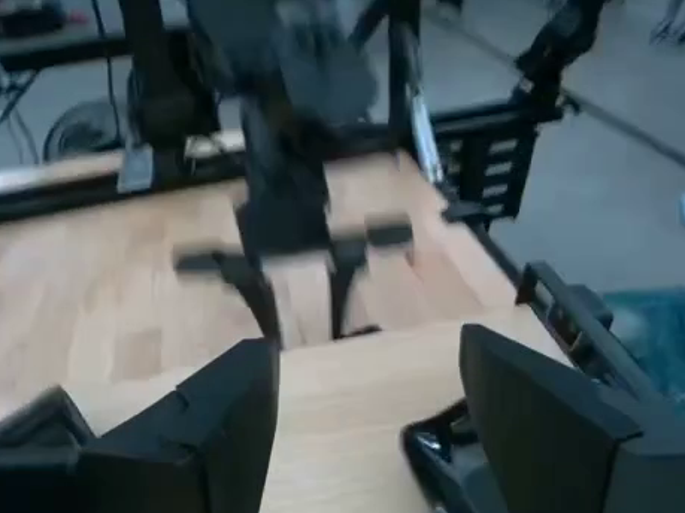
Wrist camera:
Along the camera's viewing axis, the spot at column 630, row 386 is 22.5 cm out.
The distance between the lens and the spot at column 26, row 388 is 45.3 cm.
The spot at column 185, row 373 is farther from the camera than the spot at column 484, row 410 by 18.3 cm.
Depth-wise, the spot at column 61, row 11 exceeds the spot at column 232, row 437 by 92.8 cm.
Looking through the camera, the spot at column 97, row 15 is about 101.4 cm away.
